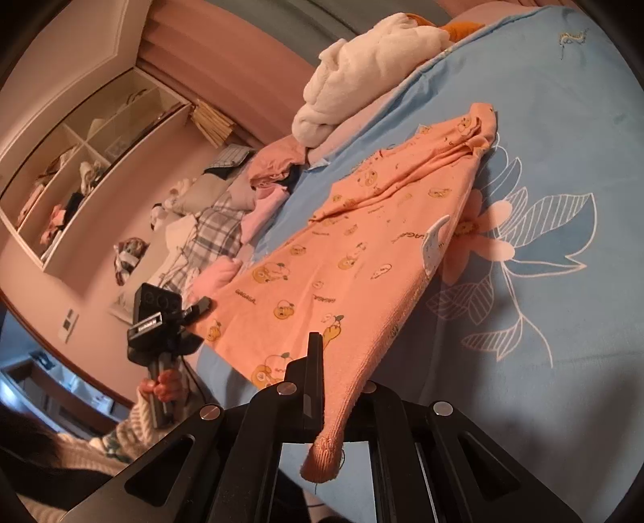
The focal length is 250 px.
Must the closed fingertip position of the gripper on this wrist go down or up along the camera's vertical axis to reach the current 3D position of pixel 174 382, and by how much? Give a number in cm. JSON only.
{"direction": "down", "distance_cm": 12.3}

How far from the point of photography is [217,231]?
1.134 m

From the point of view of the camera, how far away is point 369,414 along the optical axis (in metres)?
0.074

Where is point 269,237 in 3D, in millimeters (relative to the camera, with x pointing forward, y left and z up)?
(751, 162, 121)

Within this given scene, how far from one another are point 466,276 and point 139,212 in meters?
1.875

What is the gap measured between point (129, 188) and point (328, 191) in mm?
1646

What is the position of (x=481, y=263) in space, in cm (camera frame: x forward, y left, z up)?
(16.5, -12.3, 1.0)

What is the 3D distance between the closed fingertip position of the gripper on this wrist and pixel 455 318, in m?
0.100

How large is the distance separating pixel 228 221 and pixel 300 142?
621 millimetres

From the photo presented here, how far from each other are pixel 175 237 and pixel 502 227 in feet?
4.551

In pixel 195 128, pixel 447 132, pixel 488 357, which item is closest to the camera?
pixel 488 357

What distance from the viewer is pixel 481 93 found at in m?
0.248

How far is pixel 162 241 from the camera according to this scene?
1231 millimetres

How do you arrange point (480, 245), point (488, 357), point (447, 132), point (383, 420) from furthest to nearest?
1. point (447, 132)
2. point (480, 245)
3. point (488, 357)
4. point (383, 420)

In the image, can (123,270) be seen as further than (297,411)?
Yes

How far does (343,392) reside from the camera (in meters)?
0.079

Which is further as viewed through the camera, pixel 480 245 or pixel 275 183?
pixel 275 183

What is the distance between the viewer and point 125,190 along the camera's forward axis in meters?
1.296

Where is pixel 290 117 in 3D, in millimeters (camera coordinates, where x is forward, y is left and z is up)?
(1367, 208, 1028)

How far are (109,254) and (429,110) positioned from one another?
72.15 inches

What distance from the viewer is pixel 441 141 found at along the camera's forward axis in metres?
0.272

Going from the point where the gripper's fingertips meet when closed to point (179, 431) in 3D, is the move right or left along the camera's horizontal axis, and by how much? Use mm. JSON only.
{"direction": "left", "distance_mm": 44}

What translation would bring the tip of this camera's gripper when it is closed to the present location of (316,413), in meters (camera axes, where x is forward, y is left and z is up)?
(-0.055, 0.003, -0.009)

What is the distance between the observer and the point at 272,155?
83.5cm

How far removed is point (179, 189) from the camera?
4.765 feet

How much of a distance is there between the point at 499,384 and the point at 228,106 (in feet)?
6.476

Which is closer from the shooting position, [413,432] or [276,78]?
[413,432]
